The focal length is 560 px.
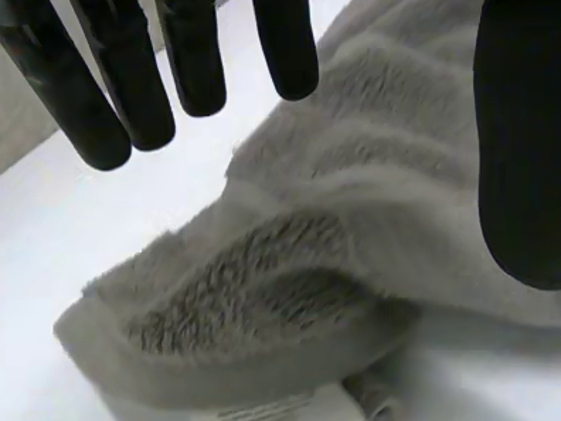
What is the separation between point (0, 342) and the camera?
329 mm

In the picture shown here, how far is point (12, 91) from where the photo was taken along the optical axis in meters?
0.56

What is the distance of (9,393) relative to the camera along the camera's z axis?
28.6cm

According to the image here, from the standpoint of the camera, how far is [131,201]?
1.289 ft

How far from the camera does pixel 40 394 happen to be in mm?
271
